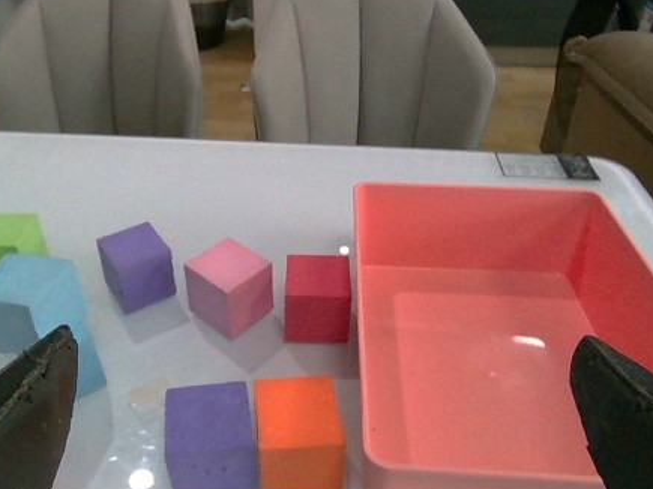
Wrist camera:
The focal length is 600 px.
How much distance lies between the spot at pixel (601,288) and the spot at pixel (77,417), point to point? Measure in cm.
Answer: approx. 49.1 cm
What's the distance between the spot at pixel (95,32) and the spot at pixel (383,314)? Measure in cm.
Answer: approx. 93.0 cm
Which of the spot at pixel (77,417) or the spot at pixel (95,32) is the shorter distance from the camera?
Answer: the spot at pixel (77,417)
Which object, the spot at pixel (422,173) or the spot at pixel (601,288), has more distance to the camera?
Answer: the spot at pixel (422,173)
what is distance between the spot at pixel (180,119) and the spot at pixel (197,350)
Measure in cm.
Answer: approx. 70.3 cm
